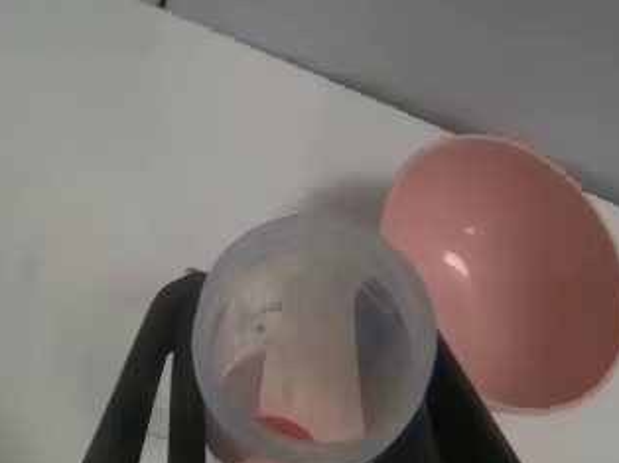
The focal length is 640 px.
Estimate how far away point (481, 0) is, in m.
0.336
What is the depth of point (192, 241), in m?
0.353
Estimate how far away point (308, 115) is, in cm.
40.0
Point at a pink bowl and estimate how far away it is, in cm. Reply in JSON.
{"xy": [495, 225], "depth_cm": 37.4}
